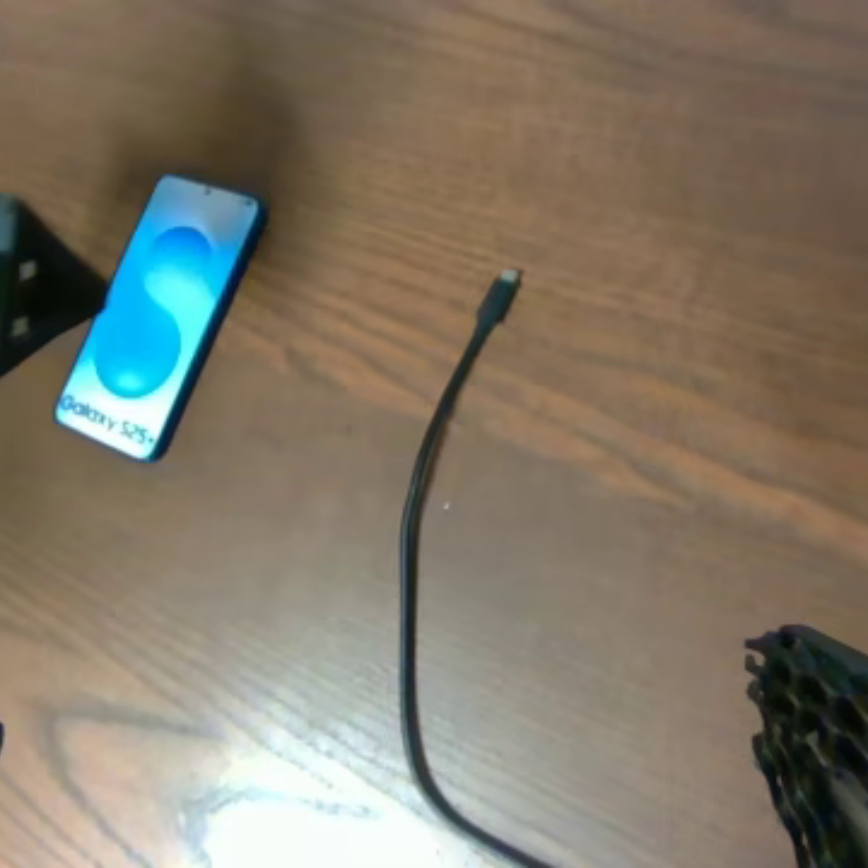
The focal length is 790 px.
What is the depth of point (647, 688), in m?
0.330
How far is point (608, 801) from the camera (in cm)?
32.6
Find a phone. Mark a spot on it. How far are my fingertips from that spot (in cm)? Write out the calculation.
Where the fingertips would meet: at (337, 717), depth ≈ 9.5 cm
Phone: at (189, 251), depth ≈ 42.9 cm
Ahead = object depth − fingertip depth = 42.9 − 9.5 = 33.4 cm
Right of the fingertips ≈ -8.2 cm
Down from the fingertips ≈ -13.2 cm
Total distance = √(ahead² + right² + down²) = √(33.4² + (-8.2)² + (-13.2)²) = 36.8 cm
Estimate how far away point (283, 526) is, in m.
0.394
